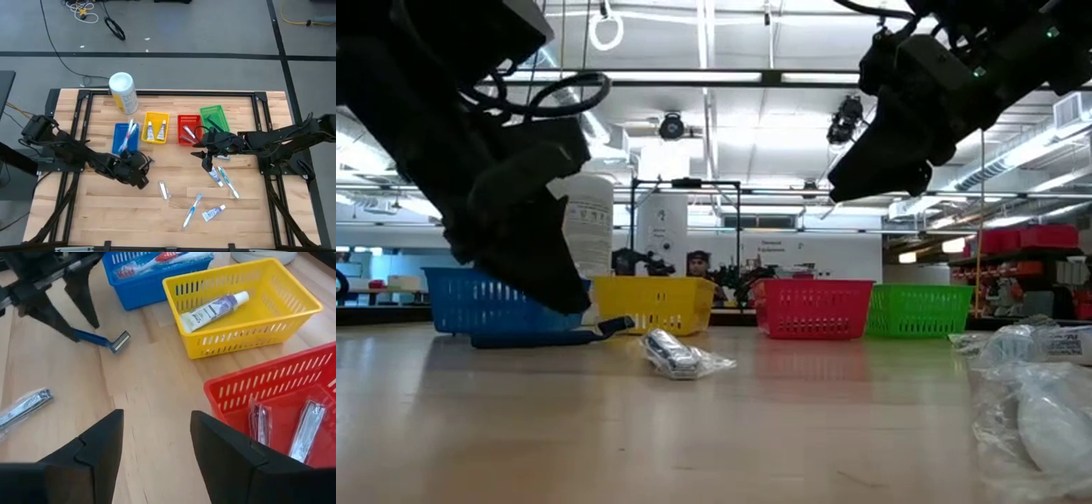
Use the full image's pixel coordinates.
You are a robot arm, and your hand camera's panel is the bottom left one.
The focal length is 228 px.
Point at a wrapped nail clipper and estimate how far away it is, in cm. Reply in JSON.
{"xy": [21, 409], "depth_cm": 26.9}
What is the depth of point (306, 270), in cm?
36.2
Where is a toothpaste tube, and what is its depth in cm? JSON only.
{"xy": [212, 309], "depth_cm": 31.4}
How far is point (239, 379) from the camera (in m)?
0.208
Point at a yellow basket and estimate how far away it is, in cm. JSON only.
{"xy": [247, 311], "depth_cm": 32.3}
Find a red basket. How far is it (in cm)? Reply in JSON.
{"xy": [310, 385], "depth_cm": 24.2}
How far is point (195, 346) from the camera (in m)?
0.261
